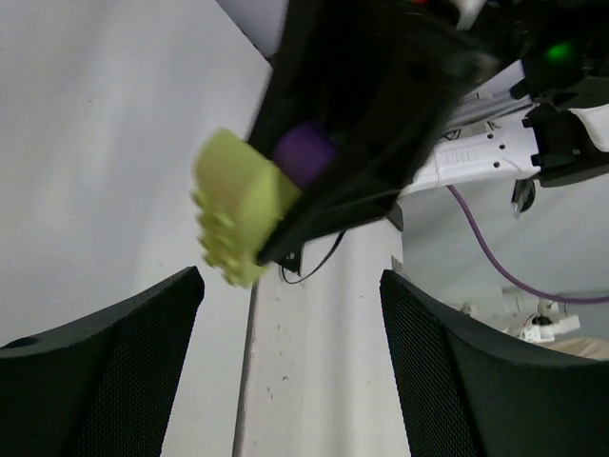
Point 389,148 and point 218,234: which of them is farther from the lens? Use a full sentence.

In this photo, of point 389,148 and point 218,234, the more distant one is point 218,234.

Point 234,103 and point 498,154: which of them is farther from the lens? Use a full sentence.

In this photo, of point 234,103 and point 498,154, the more distant one is point 234,103.

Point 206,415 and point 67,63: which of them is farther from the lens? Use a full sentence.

In this photo, of point 206,415 and point 67,63, the more distant one is point 206,415.

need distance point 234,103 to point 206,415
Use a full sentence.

From point 234,103 to point 206,415 it is 39.0 cm.

